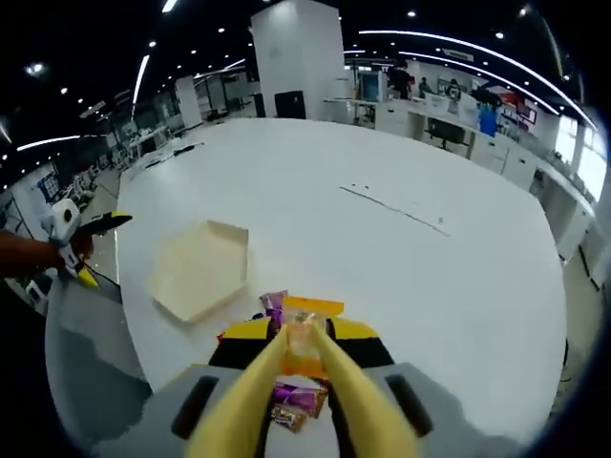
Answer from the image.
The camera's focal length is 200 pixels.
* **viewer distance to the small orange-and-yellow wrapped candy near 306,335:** 11.7 cm
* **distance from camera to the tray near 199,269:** 33.2 cm
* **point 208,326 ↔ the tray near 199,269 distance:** 11.7 cm
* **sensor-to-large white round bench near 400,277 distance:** 29.0 cm
